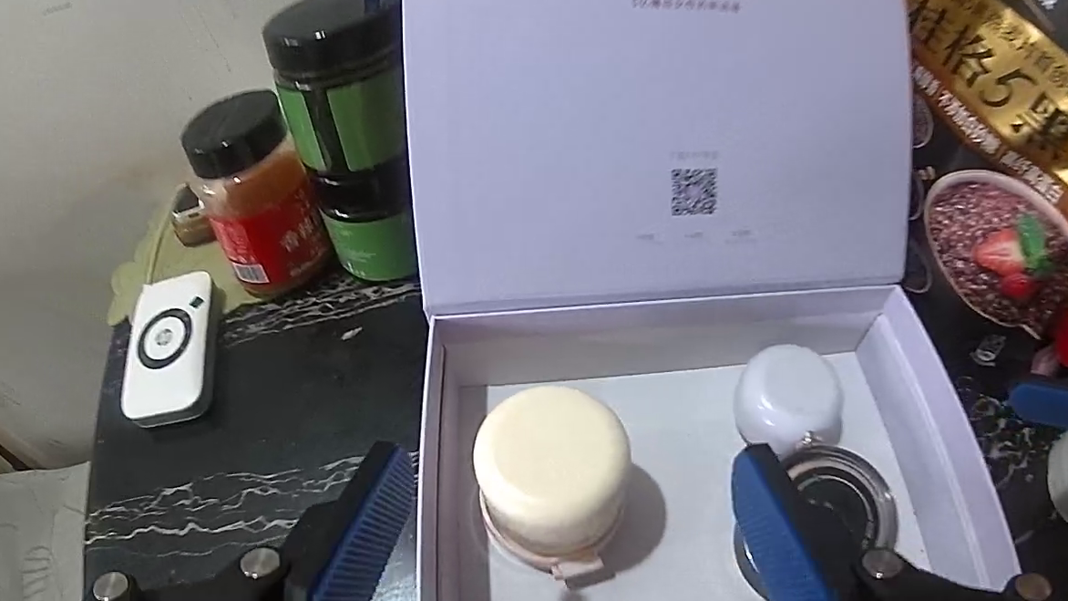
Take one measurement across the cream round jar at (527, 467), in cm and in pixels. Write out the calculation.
True size ≈ 5.1 cm
Edge pixels: (473, 456), (625, 489)
Size in pixels = √((625 - 473)² + (489 - 456)²) = 156 px
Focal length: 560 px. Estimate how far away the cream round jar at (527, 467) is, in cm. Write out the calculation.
Distance from the camera = focal length · true size / size in pixels = 560 · 5.1 / 156 = 18.3 cm
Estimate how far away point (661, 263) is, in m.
0.229
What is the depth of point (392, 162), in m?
0.256
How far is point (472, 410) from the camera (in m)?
0.258
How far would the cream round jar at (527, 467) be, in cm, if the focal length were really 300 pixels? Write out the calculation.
Distance from the camera = focal length · true size / size in pixels = 300 · 5.1 / 156 = 9.8 cm
